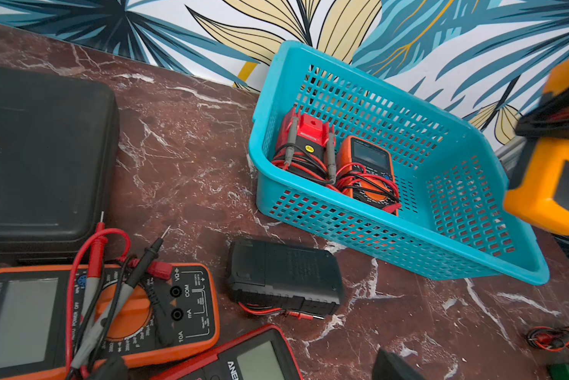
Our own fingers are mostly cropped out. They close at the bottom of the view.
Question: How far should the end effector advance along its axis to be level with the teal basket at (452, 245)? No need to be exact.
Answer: Approximately 15 cm.

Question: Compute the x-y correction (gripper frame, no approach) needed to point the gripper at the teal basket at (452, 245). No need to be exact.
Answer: Move 20 cm right and 5 cm down.

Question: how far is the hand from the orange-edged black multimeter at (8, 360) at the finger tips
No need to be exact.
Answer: It's 18 cm.

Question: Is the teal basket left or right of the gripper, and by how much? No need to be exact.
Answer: My estimate is 20 cm right.

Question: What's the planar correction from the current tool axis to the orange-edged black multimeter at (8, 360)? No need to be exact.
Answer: It's 16 cm left and 6 cm down.

